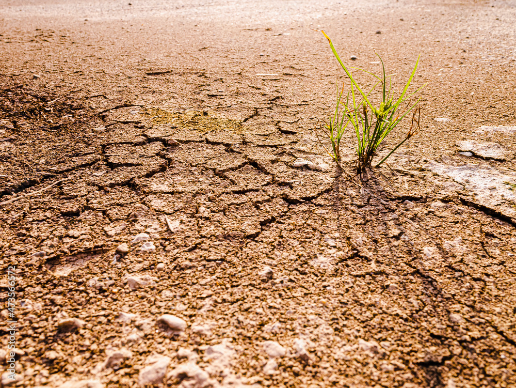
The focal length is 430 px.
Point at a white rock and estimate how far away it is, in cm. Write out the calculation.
Location: (483, 149)
Edge pixels: (456, 144), (506, 153)
Size in the image = √((506 - 456)² + (153 - 144)²) = 51 px
Real size ≈ 5.7 cm
Distance = focal length × real size / size in the image = 430 × 5.7 / 51 = 48.1 cm
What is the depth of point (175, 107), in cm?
58.5
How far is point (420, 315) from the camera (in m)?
0.331
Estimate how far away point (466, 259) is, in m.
0.368
